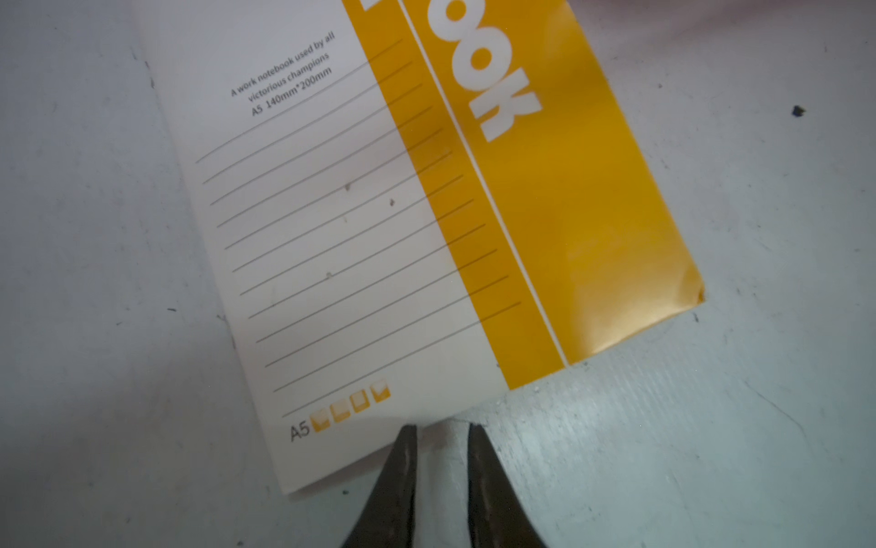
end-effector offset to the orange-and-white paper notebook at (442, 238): 0.001 metres right, 0.043 metres up, 0.052 metres forward
